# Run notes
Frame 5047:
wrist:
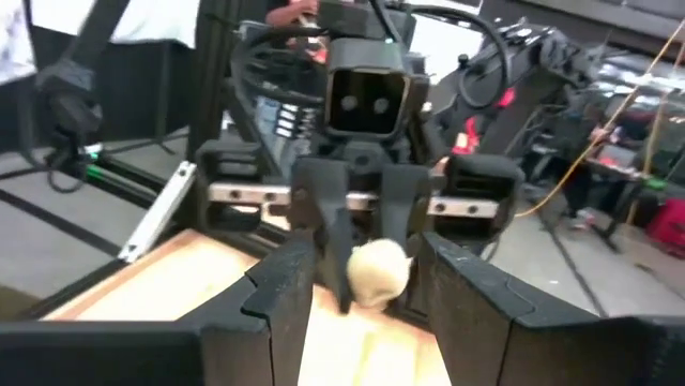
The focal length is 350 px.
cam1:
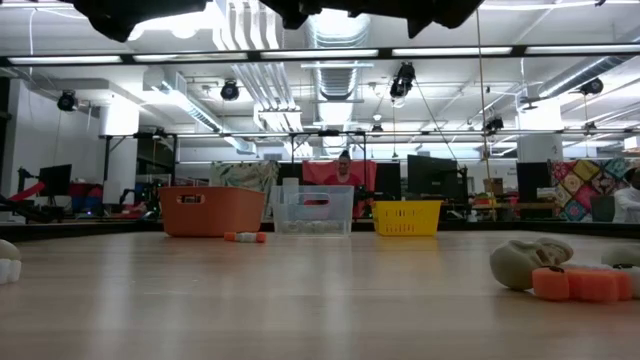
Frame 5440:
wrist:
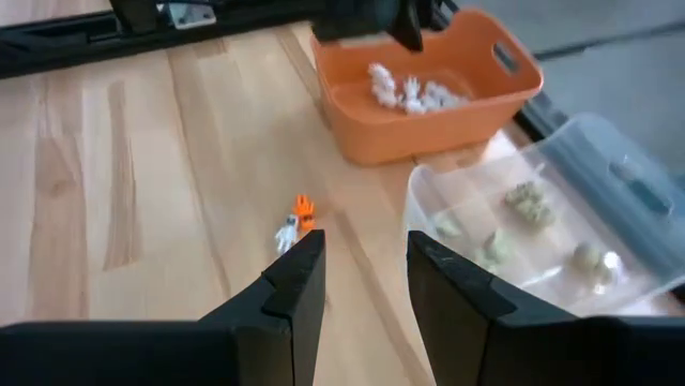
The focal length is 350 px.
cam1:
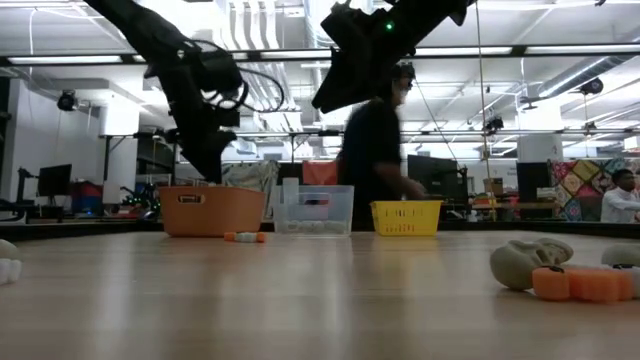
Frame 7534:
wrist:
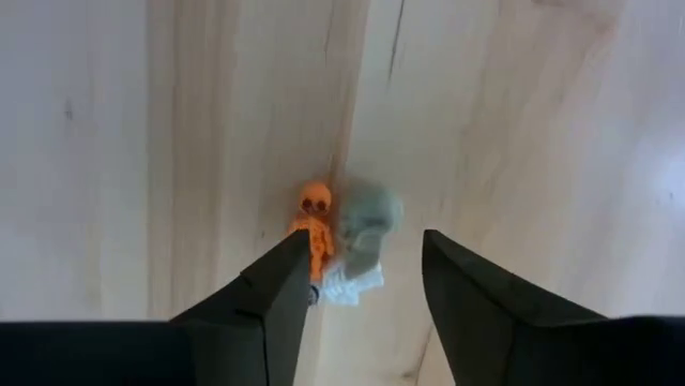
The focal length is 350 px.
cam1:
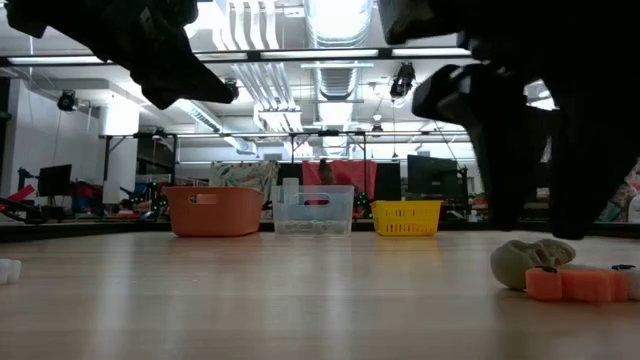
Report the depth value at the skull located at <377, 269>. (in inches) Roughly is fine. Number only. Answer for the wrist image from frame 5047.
5
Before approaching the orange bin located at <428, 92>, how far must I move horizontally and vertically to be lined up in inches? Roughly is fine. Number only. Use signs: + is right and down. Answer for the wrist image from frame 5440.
(4, -1)
